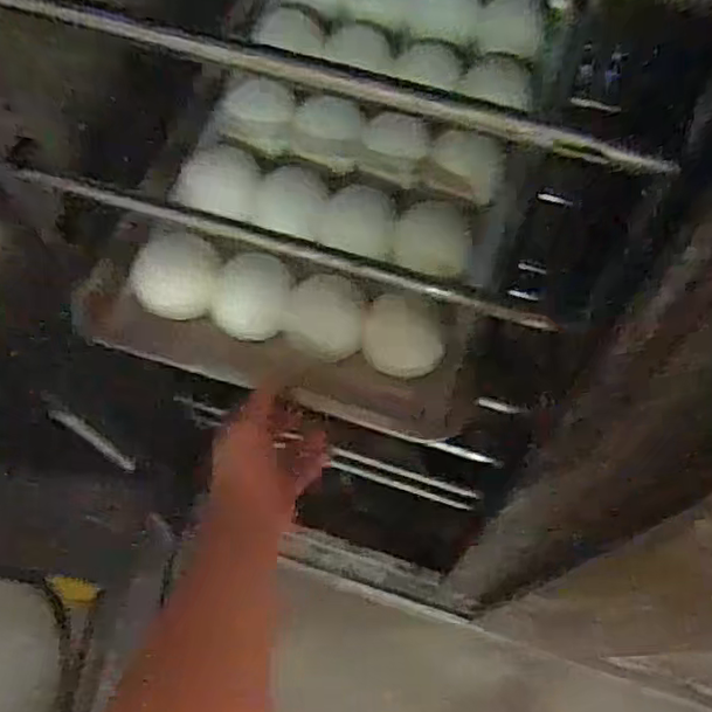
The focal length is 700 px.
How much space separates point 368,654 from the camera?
146.9cm

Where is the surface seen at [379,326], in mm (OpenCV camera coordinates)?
(23, -26, 672)

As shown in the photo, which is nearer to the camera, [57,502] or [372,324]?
[372,324]

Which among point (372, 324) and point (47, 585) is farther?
point (47, 585)

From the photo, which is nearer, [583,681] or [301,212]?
[301,212]

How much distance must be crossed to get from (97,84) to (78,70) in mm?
19

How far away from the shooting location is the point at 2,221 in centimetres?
63.3

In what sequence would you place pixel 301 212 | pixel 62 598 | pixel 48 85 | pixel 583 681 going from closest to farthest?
pixel 48 85, pixel 301 212, pixel 62 598, pixel 583 681

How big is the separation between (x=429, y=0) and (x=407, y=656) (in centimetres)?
122.0

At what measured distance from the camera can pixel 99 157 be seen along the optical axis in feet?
2.241

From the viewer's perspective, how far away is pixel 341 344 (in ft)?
2.229

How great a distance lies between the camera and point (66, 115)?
0.655 metres

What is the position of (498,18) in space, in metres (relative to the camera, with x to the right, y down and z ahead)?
(0.160, -0.373, 0.818)

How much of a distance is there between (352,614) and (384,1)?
116.3cm

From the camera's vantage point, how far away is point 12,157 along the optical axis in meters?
0.622

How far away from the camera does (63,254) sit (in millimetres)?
674

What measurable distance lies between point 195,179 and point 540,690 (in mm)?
1224

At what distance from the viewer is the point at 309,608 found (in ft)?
4.882

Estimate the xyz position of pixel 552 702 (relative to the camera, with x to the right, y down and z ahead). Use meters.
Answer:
(0.407, 0.716, 1.376)

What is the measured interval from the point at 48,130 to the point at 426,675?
1264 millimetres

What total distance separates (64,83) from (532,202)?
44.5 cm

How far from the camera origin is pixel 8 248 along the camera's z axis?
0.648 meters

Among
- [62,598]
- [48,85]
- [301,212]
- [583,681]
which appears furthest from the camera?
[583,681]
